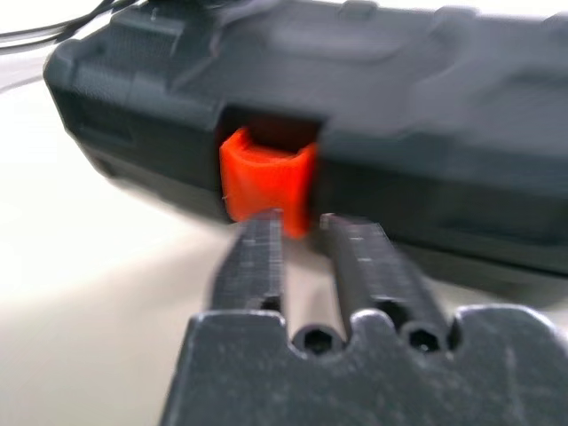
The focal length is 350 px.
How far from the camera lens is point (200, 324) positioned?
0.054 m

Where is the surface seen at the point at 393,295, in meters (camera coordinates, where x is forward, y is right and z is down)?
(0.067, 0.022, 0.016)

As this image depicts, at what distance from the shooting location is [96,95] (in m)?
0.127

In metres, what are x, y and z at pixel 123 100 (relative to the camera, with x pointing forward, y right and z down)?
(0.122, -0.055, -0.039)

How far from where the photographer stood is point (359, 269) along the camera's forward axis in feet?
0.241

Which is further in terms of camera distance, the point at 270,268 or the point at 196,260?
the point at 196,260

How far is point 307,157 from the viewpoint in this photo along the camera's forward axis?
0.105 metres

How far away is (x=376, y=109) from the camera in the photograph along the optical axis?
10.3cm

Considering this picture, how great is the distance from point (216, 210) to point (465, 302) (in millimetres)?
94

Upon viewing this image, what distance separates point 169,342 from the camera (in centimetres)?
11.1

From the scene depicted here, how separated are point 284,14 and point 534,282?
0.136 metres

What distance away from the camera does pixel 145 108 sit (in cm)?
11.8

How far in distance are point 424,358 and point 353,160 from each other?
0.059 m

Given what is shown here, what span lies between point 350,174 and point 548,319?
0.270 feet

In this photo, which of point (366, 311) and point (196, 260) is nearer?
point (366, 311)

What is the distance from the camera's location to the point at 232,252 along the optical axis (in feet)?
0.250

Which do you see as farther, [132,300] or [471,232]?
[132,300]

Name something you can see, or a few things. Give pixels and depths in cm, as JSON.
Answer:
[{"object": "smooth orange plastic latch", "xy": [265, 180], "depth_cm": 10.8}]
